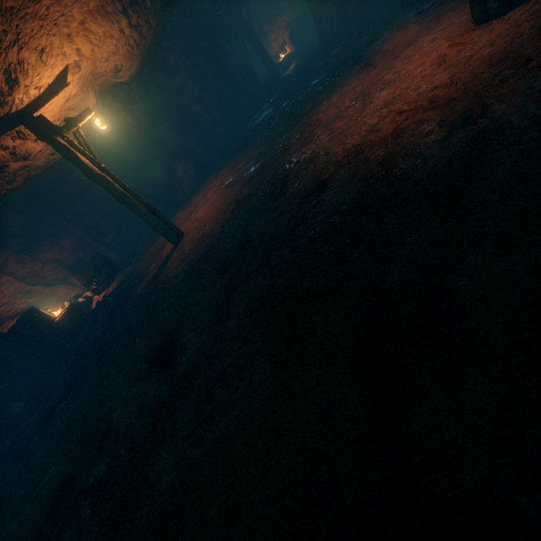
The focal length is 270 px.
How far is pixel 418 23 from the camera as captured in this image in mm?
6688

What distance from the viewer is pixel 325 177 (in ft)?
16.6

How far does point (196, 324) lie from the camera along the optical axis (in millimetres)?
4738

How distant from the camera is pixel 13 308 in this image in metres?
12.6

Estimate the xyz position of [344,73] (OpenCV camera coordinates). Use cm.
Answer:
(236, -629, 862)

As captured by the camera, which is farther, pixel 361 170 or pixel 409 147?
pixel 361 170

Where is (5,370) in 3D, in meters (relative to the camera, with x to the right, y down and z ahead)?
(-10.64, 4.02, 10.86)

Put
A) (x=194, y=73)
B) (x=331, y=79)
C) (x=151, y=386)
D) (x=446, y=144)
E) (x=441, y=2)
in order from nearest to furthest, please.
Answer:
(x=446, y=144)
(x=151, y=386)
(x=441, y=2)
(x=331, y=79)
(x=194, y=73)

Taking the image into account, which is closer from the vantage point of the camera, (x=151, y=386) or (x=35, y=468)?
(x=151, y=386)

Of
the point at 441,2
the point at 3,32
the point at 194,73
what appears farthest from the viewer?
the point at 194,73

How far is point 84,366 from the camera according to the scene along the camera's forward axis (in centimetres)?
741

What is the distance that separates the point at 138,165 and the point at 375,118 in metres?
13.0

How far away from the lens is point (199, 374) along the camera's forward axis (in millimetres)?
3734

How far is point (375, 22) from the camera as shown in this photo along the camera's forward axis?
10344 mm

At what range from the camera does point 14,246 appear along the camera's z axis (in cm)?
1291

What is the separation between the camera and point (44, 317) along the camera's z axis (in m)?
10.2

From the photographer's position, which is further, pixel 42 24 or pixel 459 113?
pixel 42 24

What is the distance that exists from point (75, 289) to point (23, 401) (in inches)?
248

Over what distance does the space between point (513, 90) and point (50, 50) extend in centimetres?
912

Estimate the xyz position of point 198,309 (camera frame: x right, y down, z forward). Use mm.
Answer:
(-1340, 729, 5016)

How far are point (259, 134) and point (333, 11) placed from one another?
6110mm

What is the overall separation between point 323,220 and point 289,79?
15720mm

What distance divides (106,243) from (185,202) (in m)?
6.11
